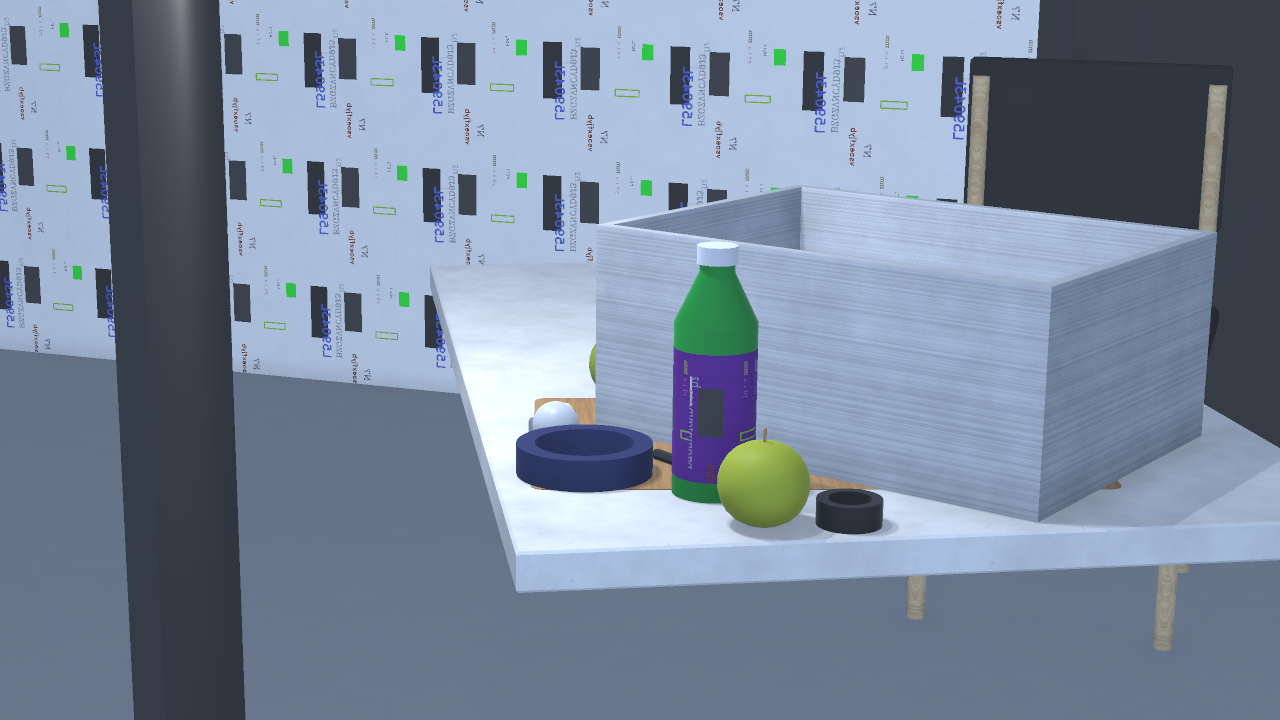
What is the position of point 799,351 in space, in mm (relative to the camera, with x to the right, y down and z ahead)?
(121, -6, 1514)

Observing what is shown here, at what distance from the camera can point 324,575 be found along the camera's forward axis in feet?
10.898

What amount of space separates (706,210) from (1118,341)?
0.395 m

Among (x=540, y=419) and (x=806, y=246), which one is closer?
(x=540, y=419)

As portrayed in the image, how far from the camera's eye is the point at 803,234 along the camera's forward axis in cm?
184.1

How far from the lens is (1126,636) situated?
308.8 cm

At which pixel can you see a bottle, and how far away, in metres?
(712,374), 1.429 metres

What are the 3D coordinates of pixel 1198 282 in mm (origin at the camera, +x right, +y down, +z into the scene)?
(445, -62, 1595)

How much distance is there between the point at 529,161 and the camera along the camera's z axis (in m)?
4.352

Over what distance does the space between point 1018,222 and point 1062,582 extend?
1.736 meters

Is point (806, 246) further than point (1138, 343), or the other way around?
point (806, 246)

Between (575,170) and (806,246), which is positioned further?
(575,170)

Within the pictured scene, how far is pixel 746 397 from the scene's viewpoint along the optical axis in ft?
4.734

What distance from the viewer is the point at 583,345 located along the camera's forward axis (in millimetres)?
1954

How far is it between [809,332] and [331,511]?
2.285 m

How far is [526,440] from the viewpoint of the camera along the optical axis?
1523 mm

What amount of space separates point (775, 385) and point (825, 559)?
0.197 metres

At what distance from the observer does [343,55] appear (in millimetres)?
4443
